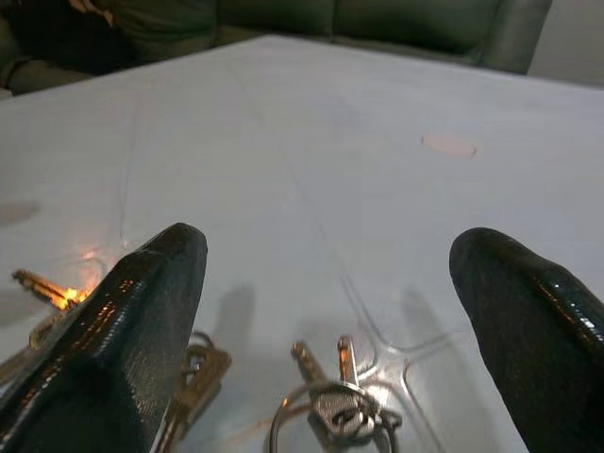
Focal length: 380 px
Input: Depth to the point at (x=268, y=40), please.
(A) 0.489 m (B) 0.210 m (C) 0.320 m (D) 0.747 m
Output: (D)
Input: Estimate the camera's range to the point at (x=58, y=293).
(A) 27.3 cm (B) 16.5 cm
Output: (B)
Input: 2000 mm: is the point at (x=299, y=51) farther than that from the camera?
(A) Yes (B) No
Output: (B)
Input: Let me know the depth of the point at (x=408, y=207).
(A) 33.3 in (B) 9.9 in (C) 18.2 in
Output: (B)
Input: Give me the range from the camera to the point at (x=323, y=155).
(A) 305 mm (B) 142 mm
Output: (A)
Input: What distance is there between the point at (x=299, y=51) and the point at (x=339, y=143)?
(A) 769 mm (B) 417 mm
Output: (B)
